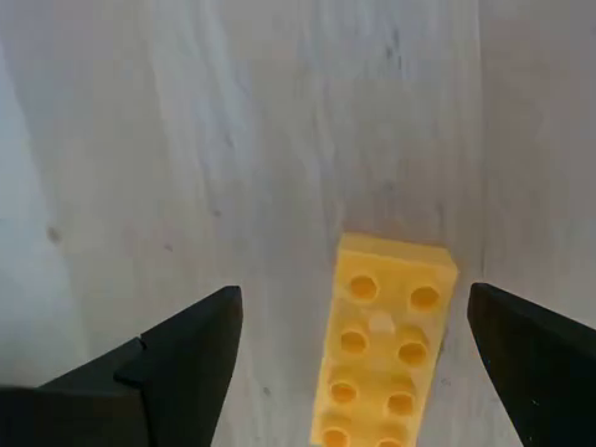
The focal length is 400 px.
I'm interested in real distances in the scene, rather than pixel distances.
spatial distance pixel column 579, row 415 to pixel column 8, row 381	19.5 centimetres
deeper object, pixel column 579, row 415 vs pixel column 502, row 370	Pixel column 502, row 370
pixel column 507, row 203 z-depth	11.4 centimetres
